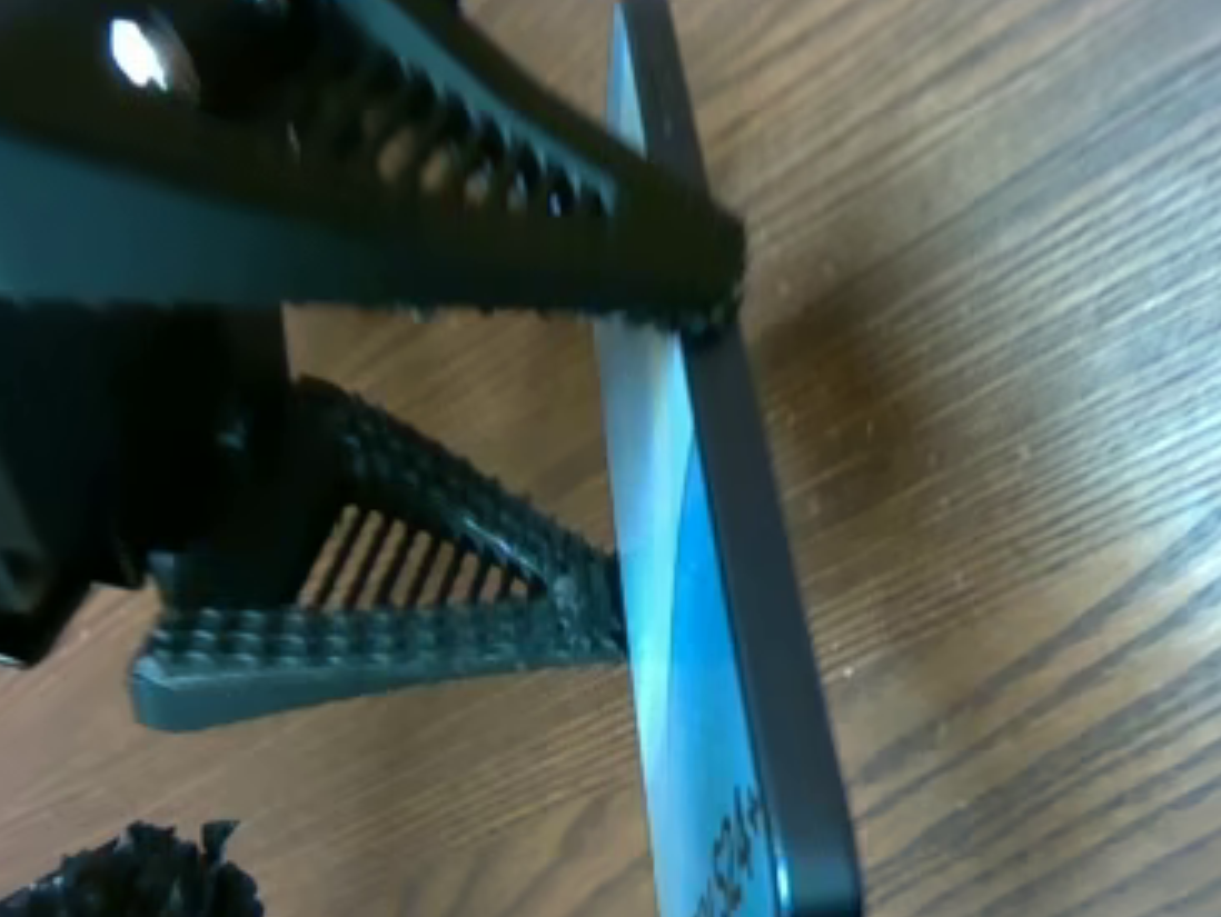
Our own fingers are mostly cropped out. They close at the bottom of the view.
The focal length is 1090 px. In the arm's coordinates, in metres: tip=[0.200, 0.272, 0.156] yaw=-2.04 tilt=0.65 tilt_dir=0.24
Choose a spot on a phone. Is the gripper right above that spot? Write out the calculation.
Phone: pixel (742, 775)
Spot straight below the gripper: (766, 879)
Error right in the picture: about -0.005 m
Error up in the picture: about 0.008 m
Picture right, in the arm's axes = (cos(yaw), sin(yaw)) = (cos(-2.04), sin(-2.04)) = (-0.452, -0.892)
Picture up, in the arm's axes = (-sin(yaw), cos(yaw)) = (0.892, -0.452)
Move = error right * picture right + error up * picture up = -0.005 * (-0.452, -0.892) + 0.008 * (0.892, -0.452) = (0.009, 0.001) m
Goal = tip + move = (0.200, 0.272) + (0.009, 0.001) = (0.209, 0.273) m
Distance to move = sqrt(0.009^2 + 0.001^2) = 0.009 m
Lined up (within 0.02 m)? 0.009 < 0.02, so yes
